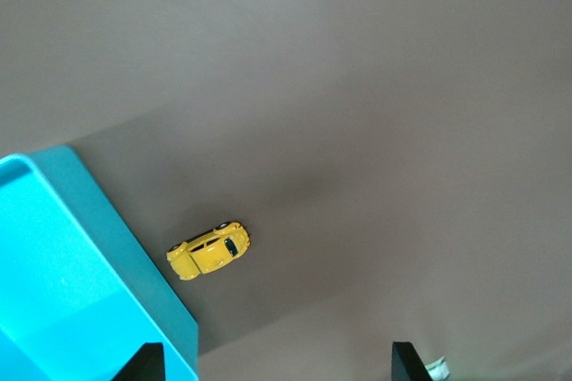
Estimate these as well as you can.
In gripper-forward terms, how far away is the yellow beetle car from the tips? 31.3 centimeters
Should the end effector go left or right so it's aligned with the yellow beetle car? left
